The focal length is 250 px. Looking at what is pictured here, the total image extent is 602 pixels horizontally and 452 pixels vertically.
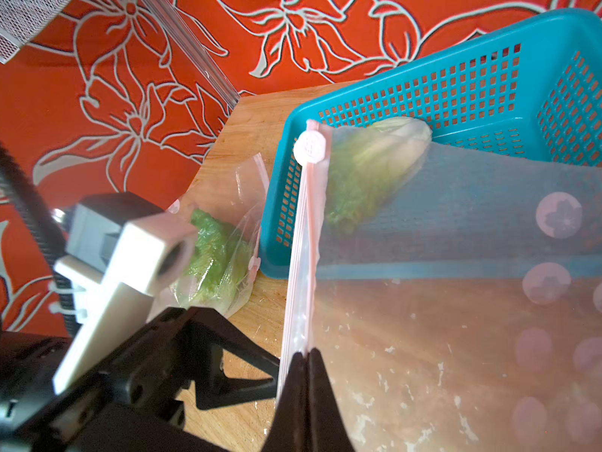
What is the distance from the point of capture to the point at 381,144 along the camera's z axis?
1.047ft

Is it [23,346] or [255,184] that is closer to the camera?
[23,346]

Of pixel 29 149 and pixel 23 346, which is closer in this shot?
pixel 23 346

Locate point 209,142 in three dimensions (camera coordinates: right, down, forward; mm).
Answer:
(-273, -233, 763)

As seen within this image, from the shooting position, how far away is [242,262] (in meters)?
0.38

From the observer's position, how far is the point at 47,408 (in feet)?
0.37

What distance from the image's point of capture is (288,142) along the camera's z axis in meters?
0.39

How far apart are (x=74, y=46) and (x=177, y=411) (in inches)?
26.42

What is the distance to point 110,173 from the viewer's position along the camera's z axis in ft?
1.92

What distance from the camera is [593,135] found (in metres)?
0.22

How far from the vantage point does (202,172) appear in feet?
2.21

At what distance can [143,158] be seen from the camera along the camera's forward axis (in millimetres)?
632

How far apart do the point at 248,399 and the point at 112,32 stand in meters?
0.72

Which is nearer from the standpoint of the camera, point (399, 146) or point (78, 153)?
point (399, 146)

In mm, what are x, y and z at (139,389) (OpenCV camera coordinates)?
(-83, 78, 134)

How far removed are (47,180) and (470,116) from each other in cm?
75.6

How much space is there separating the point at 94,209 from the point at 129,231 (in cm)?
2.1
